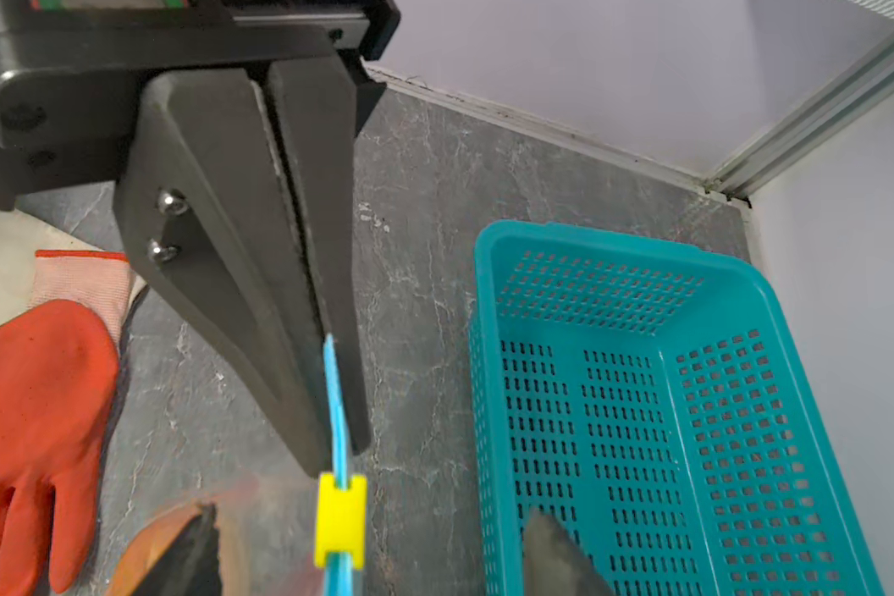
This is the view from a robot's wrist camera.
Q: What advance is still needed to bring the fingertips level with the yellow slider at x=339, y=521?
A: 0.006 metres
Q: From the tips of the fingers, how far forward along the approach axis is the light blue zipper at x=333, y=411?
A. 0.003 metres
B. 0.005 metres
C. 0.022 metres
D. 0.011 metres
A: C. 0.022 metres
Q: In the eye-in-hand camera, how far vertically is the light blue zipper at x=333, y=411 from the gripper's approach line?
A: 0.007 metres up
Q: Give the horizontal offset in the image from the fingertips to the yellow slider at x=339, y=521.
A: 0.004 metres left
